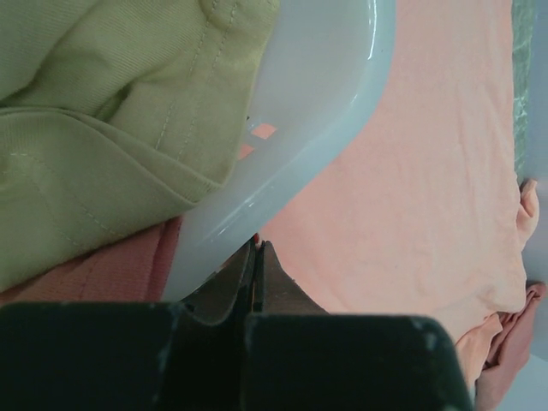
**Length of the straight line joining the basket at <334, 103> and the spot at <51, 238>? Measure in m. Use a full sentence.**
The distance of the basket at <334, 103> from the spot at <51, 238> is about 0.091 m.

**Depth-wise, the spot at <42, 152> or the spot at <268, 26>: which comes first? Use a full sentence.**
When the spot at <42, 152> and the spot at <268, 26> are compared by distance to the camera, the closer is the spot at <42, 152>.

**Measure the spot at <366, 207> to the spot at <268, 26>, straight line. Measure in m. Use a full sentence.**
The spot at <366, 207> and the spot at <268, 26> are 0.212 m apart.

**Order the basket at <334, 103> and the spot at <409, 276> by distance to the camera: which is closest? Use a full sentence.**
From the camera's viewpoint, the closer of the basket at <334, 103> and the spot at <409, 276> is the basket at <334, 103>.

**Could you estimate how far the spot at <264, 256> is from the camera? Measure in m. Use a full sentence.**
The estimated depth of the spot at <264, 256> from the camera is 0.120 m.

